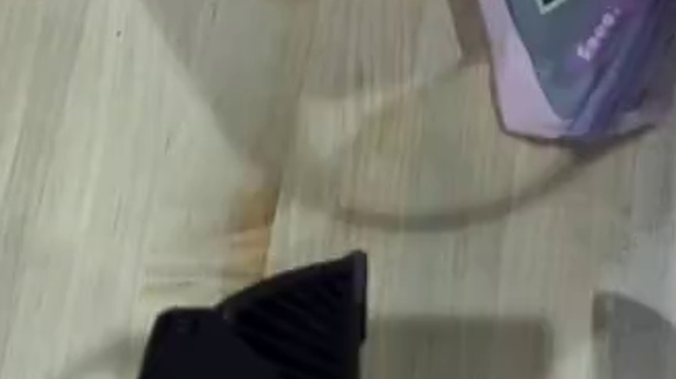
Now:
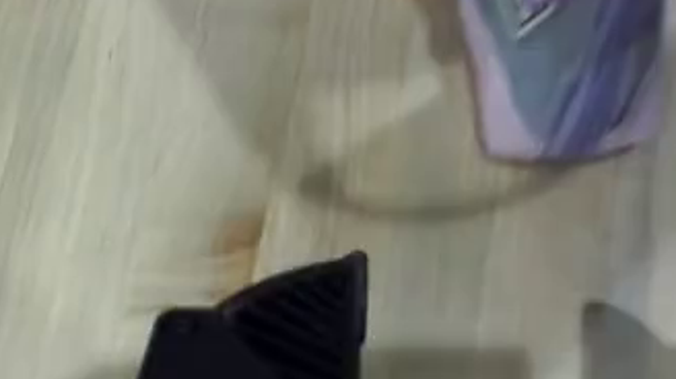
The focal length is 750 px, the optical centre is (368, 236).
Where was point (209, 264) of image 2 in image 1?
[223, 243]
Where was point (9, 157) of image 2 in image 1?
[21, 138]
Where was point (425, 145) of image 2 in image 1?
[440, 119]
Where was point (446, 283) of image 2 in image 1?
[462, 259]
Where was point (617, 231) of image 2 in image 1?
[636, 205]
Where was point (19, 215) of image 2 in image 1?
[33, 196]
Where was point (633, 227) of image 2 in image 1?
[653, 200]
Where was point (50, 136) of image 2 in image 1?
[61, 116]
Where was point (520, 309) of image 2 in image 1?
[537, 285]
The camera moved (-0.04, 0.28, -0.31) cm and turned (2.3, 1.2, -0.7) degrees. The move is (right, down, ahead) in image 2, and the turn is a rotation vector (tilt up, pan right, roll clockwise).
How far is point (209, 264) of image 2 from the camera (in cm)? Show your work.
In image 1: (223, 243)
Lens distortion: small
Corrected for the turn = (223, 243) rotated by (-2.3, -1.2, 0.7) degrees = (206, 271)
Parallax in y = 271 - 264 = 7 px, too small to triangulate
Depth: about 29.9 cm
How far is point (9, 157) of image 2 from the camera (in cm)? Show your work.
In image 1: (21, 138)
Lens distortion: small
Corrected for the turn = (21, 138) rotated by (-2.3, -1.2, 0.7) degrees = (4, 163)
Parallax in y = 163 - 157 = 6 px, too small to triangulate
Depth: about 30.4 cm
